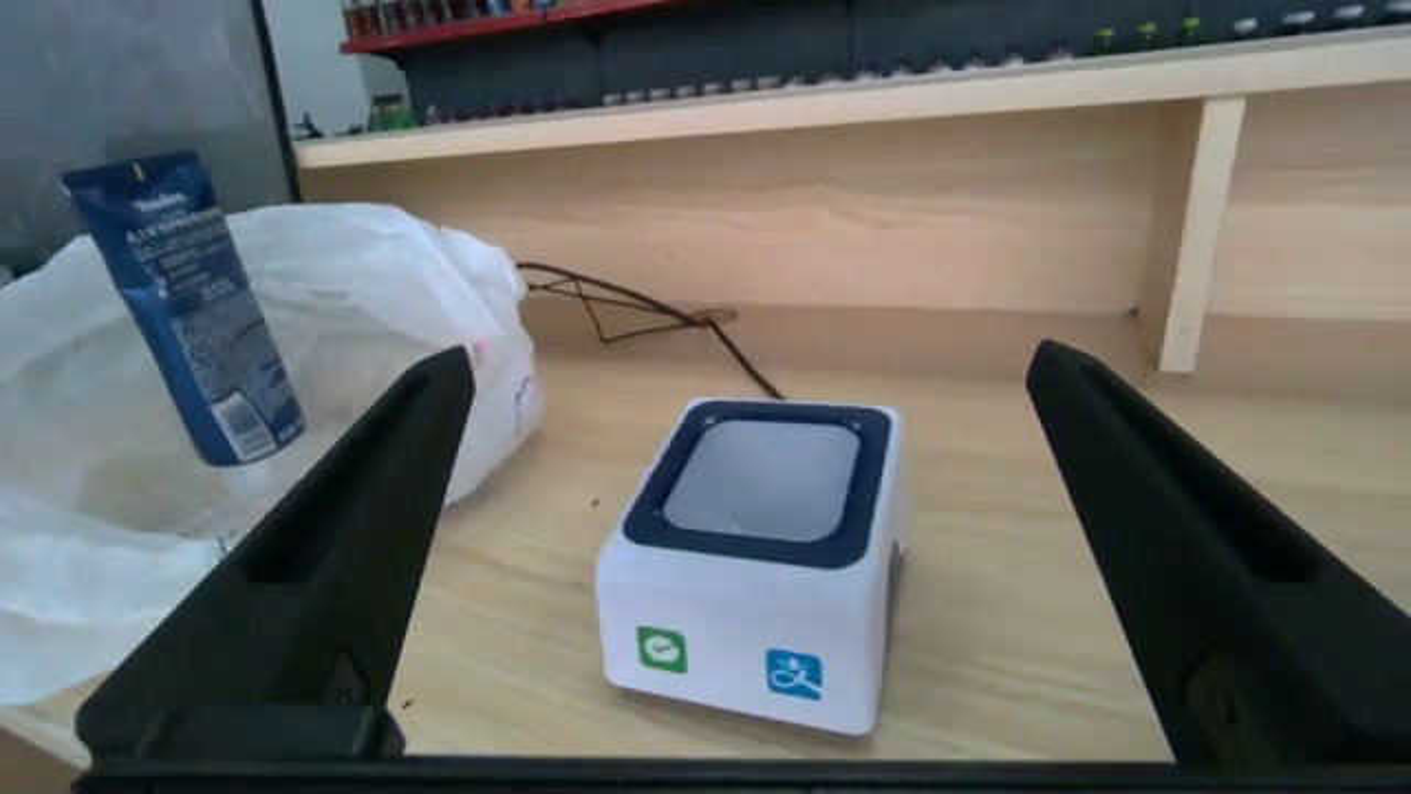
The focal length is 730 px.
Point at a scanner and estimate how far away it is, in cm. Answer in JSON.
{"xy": [759, 561], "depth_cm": 23.3}
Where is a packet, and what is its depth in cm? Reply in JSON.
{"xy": [190, 298], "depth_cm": 37.4}
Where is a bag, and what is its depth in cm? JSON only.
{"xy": [91, 508], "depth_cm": 40.7}
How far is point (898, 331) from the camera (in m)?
0.534
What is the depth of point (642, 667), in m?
0.252
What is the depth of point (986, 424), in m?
0.404
